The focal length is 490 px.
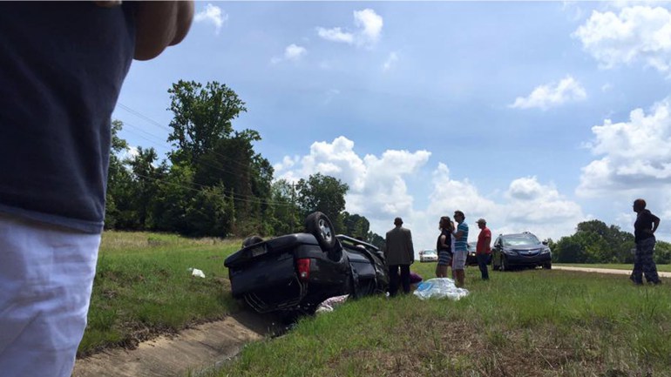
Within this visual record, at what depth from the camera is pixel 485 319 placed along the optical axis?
4.95 meters

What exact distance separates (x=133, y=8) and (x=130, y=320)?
5236 millimetres

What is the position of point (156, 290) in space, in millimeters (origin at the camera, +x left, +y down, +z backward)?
(2791, 1589, -7707)

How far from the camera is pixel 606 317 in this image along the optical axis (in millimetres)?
4508

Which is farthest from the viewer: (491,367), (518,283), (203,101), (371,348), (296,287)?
(203,101)

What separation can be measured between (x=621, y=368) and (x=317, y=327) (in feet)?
10.8

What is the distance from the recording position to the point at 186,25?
140 cm

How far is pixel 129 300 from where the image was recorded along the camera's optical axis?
6.55m

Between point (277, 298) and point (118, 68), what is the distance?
21.8 feet

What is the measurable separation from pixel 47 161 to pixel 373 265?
9.12 meters

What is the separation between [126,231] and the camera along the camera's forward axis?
56.1 m

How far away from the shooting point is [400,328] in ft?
16.8

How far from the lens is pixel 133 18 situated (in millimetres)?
1289

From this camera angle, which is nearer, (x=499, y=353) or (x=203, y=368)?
(x=499, y=353)

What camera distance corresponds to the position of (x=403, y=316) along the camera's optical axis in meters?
5.80

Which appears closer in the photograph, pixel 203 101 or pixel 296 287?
pixel 296 287

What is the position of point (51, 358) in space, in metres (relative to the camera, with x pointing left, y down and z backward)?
(0.64, 0.38, -1.11)

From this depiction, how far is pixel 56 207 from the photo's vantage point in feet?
3.48

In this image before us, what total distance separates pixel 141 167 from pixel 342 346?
70.0 m

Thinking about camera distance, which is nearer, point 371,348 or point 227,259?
point 371,348

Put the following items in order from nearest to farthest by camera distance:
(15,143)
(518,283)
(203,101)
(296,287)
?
(15,143), (296,287), (518,283), (203,101)

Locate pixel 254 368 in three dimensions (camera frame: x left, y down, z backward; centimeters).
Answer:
(67, 150, -410)

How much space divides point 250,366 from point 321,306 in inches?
140
